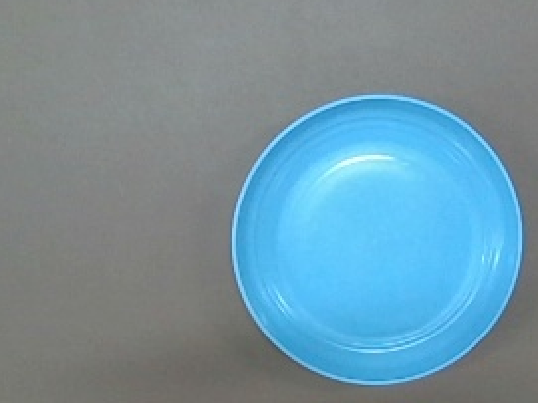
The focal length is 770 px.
the blue plate at 378,215 width estimate (cm): 20
